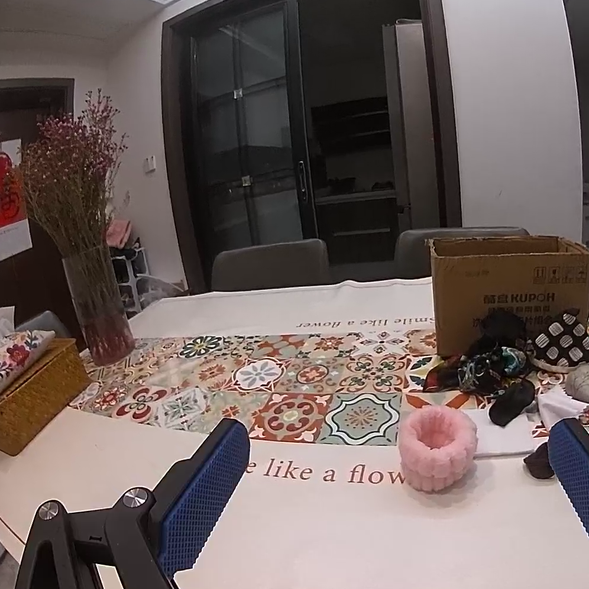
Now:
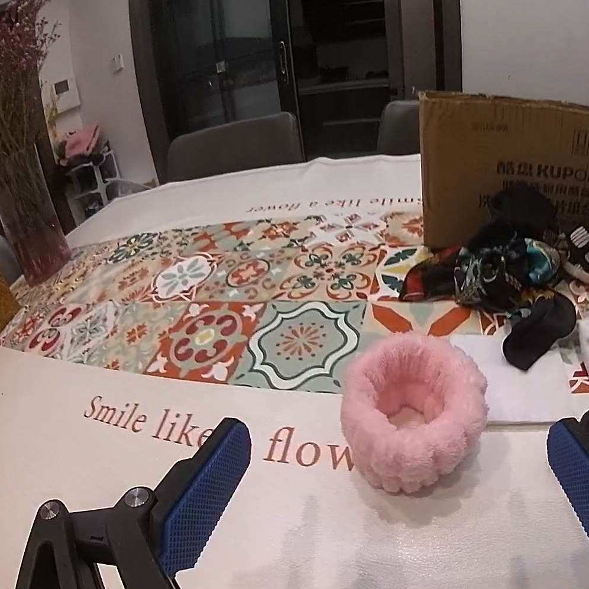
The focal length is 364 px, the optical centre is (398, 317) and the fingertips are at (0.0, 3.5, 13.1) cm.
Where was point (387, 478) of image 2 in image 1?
[425, 478]
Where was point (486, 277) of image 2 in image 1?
[478, 373]
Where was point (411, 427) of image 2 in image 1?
[438, 448]
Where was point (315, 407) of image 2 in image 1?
[377, 453]
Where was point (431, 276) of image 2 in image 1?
[443, 375]
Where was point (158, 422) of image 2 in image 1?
[266, 466]
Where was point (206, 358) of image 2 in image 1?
[295, 428]
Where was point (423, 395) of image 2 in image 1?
[443, 439]
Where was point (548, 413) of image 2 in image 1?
[518, 448]
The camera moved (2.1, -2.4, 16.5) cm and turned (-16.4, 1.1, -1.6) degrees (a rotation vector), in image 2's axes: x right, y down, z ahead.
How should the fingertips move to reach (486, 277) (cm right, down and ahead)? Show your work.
Same point in image 1: (478, 373)
Lens distortion: too large to triangulate
Depth by eye ≈ 26.8 cm
Right of the camera ≈ 6.6 cm
Down from the camera ≈ -3.1 cm
From the fingertips = (right, down, depth) - fingertips = (6.6, -3.1, 26.8) - (0.0, 3.5, 13.1) = (6.6, -6.6, 13.7) cm
Would the fingertips close on that exact spot? no
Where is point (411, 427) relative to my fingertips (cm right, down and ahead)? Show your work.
Same point in image 1: (438, 448)
Lens distortion: too large to triangulate
Depth by eye ≈ 20.2 cm
Right of the camera ≈ 0.8 cm
Down from the camera ≈ 6.3 cm
From the fingertips = (right, down, depth) - fingertips = (0.8, 6.3, 20.2) - (0.0, 3.5, 13.1) = (0.8, 2.8, 7.1) cm
Would the fingertips close on that exact spot? no
